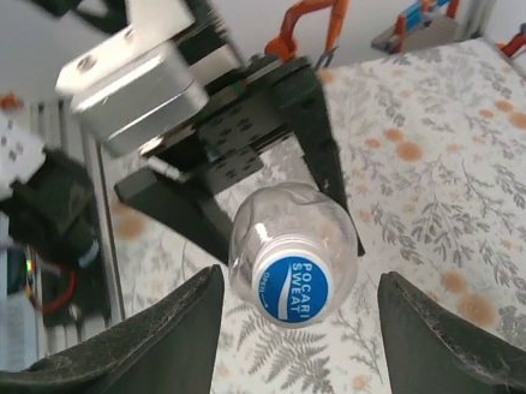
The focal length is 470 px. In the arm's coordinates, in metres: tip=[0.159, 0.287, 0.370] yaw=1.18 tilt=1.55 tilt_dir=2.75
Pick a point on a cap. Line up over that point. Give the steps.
Cap: pixel (293, 275)
Where the gripper would land: (298, 309)
Gap right in the image ≈ -0.002 m
Gap up in the image ≈ 0.009 m
Image right, in the arm's axes = (cos(yaw), sin(yaw)) = (cos(1.18), sin(1.18)) = (0.381, 0.925)
Image up, in the arm's axes = (-sin(yaw), cos(yaw)) = (-0.925, 0.381)
Move = gap right × image right + gap up × image up = -0.002 × (0.381, 0.925) + 0.009 × (-0.925, 0.381) = (-0.009, 0.002) m
New position = tip + move = (0.159, 0.287) + (-0.009, 0.002) = (0.150, 0.289) m
Distance to move = √((-0.009)² + 0.002²) = 0.009 m
Lined up before moving (within 0.02 m)? 0.009 < 0.02, so yes
